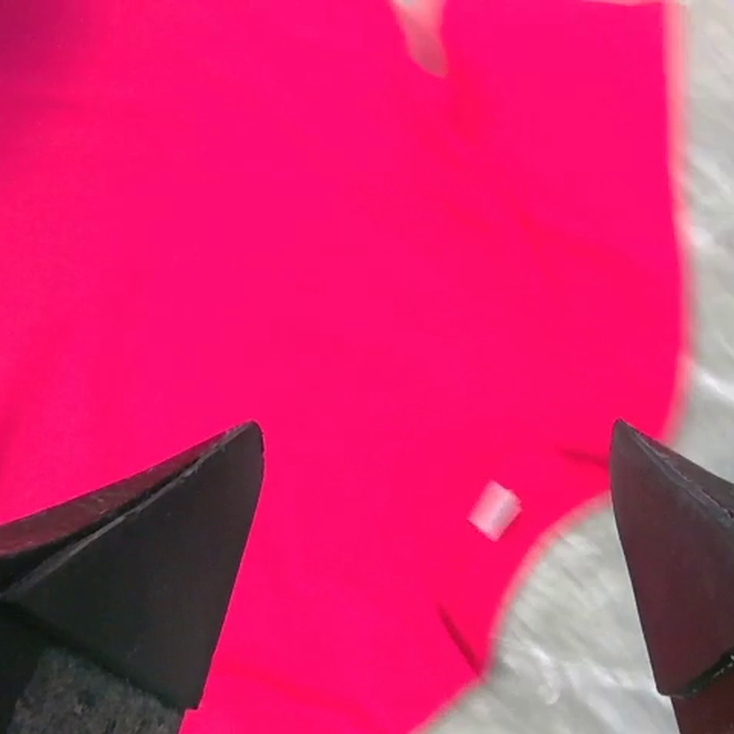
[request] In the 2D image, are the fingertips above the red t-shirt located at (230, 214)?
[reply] no
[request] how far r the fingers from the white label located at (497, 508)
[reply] 21.7 cm
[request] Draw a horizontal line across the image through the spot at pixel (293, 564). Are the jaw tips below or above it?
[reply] above
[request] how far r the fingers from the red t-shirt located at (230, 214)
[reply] 30.5 cm
